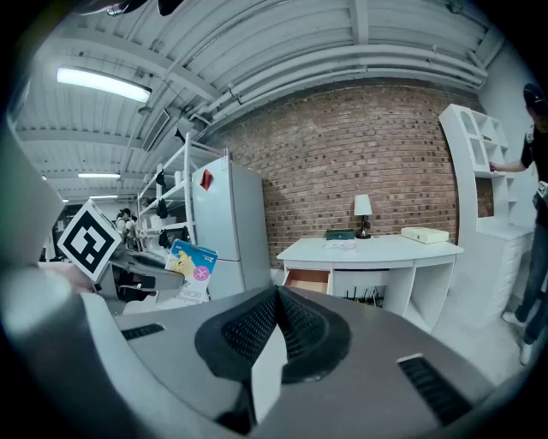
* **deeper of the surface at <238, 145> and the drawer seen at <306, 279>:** The surface at <238, 145>
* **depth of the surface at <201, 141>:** 2.17 m
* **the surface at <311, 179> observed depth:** 1.36 m
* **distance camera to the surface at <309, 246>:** 1.06 m
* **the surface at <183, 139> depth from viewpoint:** 1.69 m
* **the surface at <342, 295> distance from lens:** 1.19 m
